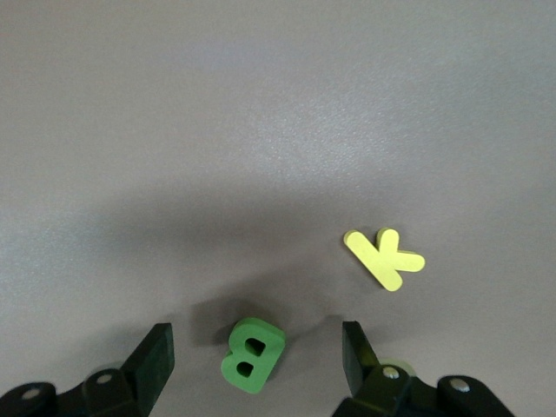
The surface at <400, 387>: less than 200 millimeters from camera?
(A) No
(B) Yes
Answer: (B) Yes
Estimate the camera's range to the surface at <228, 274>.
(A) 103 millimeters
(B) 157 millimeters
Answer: (B) 157 millimeters
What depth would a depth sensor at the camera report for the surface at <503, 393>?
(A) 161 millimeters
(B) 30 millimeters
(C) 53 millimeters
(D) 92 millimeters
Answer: (A) 161 millimeters
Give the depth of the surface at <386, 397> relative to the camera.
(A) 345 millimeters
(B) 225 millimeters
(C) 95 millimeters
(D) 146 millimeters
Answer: (C) 95 millimeters
